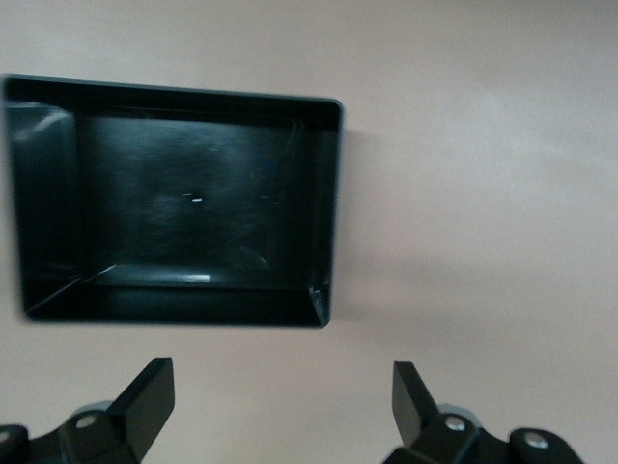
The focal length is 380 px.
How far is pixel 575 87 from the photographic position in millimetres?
481

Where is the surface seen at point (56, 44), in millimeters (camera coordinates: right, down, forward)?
(-290, -214, 420)

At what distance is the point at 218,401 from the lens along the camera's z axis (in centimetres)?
52.3

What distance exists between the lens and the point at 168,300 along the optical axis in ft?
1.494

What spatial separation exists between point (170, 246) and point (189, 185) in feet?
0.273

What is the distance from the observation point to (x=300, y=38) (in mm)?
441

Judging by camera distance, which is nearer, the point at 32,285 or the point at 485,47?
the point at 32,285

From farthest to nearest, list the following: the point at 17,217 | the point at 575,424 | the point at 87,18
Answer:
the point at 575,424, the point at 87,18, the point at 17,217

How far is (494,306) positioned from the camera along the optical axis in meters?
0.532

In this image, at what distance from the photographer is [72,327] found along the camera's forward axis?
0.485 m

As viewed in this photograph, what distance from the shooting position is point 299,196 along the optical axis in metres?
0.477

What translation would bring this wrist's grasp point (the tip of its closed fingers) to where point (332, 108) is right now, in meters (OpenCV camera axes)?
(0.034, -0.194, 0.239)

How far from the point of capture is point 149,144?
1.473ft

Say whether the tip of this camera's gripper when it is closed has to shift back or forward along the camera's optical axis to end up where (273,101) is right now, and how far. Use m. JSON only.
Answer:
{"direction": "forward", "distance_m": 0.229}

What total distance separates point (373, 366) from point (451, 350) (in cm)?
11.7

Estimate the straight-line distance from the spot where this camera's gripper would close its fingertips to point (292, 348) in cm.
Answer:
36.7

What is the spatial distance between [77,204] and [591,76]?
671 millimetres

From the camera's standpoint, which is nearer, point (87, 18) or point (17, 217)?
point (17, 217)

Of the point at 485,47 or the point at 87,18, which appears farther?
the point at 485,47

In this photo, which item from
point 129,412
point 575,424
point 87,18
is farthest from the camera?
point 575,424

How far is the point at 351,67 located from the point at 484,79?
17.0cm

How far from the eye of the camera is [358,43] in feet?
1.471

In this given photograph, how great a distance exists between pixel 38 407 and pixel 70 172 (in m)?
0.324

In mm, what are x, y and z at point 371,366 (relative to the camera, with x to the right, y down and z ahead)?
(86, 191, 533)

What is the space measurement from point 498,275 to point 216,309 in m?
0.386

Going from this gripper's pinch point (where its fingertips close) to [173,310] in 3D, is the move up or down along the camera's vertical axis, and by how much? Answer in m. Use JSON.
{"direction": "down", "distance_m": 0.030}

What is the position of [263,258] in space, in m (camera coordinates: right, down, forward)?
(-0.063, 0.033, 0.489)
